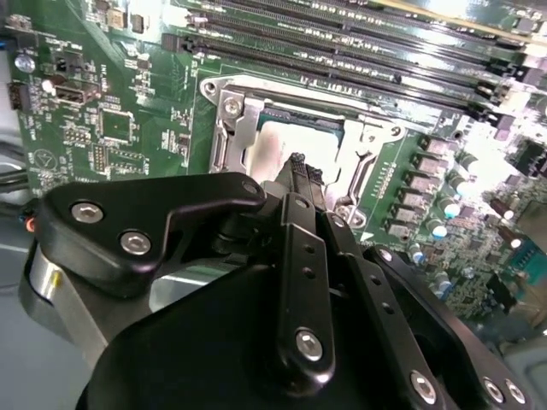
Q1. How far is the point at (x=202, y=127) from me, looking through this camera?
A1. 0.173 meters

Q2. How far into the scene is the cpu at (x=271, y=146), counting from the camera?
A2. 0.168 meters

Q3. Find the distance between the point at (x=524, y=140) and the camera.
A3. 0.171 meters

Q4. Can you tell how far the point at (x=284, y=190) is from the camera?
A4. 0.137 meters

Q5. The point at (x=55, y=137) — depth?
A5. 0.178 meters

